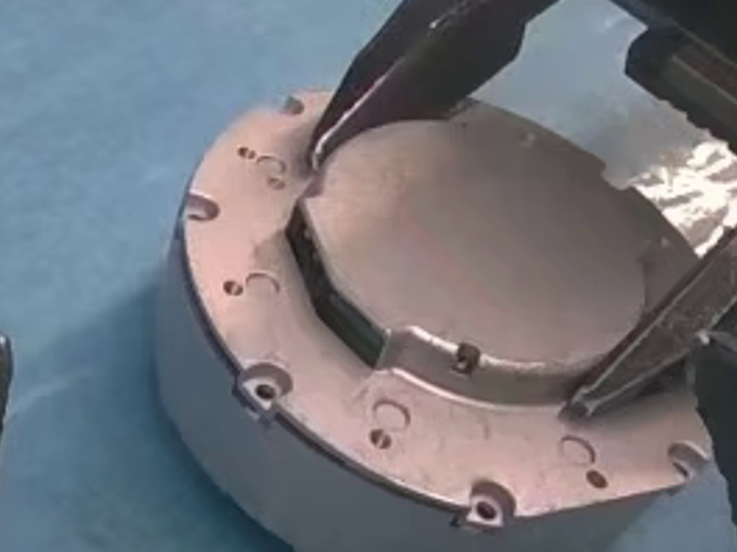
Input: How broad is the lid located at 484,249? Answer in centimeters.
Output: 5.5 centimeters
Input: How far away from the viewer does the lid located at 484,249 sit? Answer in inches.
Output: 7.0 inches
